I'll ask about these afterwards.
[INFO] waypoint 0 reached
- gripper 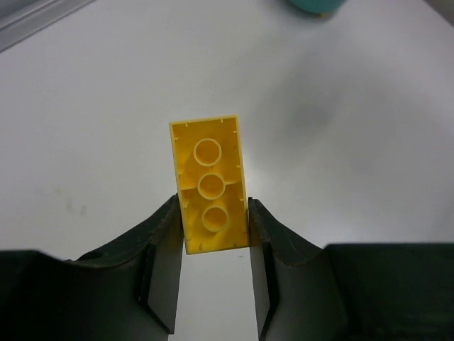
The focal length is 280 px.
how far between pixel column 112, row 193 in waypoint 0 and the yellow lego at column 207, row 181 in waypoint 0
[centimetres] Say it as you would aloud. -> Twenty-five centimetres.
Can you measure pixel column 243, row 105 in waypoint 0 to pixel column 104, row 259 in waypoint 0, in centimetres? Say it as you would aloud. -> Thirty-seven centimetres.
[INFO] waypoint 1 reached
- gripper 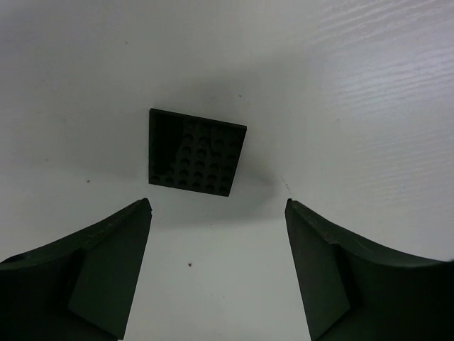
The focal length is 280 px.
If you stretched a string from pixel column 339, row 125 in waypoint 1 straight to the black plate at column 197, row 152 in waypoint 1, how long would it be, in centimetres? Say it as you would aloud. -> Seven centimetres.
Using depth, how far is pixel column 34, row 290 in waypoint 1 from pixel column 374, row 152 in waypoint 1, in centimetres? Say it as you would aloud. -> Fifteen centimetres.
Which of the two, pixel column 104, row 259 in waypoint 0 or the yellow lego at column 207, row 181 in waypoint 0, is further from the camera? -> The yellow lego at column 207, row 181 in waypoint 0.
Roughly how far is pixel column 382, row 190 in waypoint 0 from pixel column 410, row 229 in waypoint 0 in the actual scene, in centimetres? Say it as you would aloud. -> Seven centimetres.
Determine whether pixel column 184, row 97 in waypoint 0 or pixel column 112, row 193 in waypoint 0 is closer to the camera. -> Pixel column 112, row 193 in waypoint 0.
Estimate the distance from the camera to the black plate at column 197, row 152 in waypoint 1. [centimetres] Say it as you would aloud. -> Fifteen centimetres.
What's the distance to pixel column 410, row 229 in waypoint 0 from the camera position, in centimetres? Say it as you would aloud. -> Forty-two centimetres.
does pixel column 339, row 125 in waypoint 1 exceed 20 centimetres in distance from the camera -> Nope.
